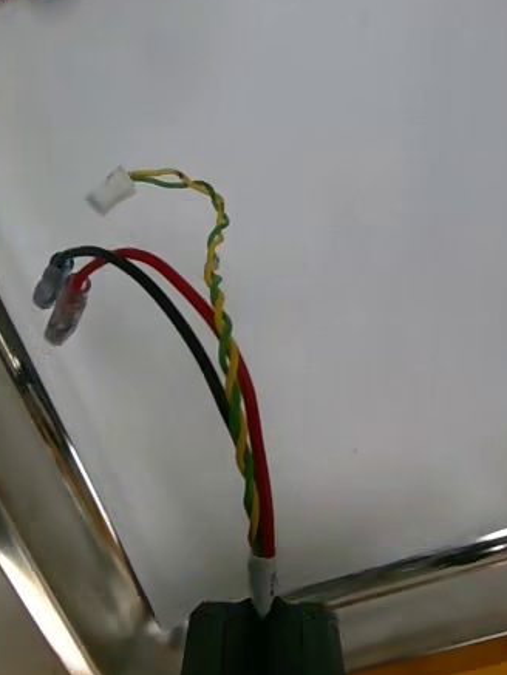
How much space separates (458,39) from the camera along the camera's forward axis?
156 mm

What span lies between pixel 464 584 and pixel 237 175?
0.157 metres

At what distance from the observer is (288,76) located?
0.159 meters

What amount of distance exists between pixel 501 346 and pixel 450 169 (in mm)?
58

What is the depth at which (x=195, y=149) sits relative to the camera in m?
0.167

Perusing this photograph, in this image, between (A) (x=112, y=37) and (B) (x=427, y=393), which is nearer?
(A) (x=112, y=37)

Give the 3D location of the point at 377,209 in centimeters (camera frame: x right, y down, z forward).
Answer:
(3.5, -3.6, 17.2)

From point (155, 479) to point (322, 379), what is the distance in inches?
2.60

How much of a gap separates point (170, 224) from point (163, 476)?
0.085 meters

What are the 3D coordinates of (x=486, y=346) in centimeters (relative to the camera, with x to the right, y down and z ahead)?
(7.2, 0.3, 18.7)

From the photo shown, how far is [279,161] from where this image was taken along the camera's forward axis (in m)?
0.167

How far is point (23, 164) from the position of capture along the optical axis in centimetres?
17.0

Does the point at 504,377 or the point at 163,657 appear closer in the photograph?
the point at 504,377

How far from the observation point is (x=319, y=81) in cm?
16.0

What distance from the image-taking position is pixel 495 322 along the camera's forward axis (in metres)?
0.184

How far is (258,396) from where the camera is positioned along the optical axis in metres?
0.194

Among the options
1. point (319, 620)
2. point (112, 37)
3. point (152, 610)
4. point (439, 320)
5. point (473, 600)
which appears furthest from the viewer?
point (152, 610)
